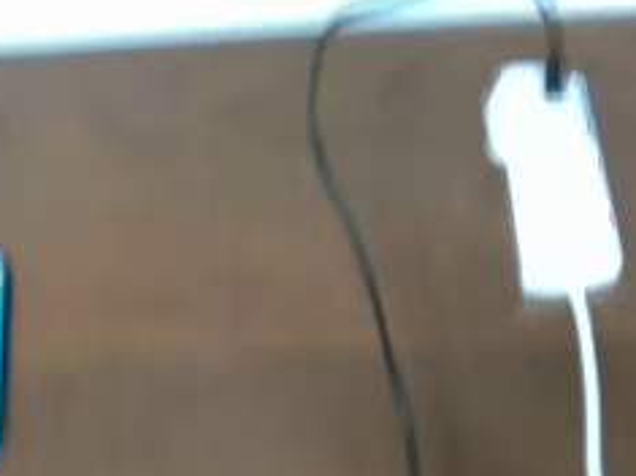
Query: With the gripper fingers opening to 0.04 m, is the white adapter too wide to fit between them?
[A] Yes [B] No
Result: [A] Yes
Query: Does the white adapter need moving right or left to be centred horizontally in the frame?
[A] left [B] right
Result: [A] left
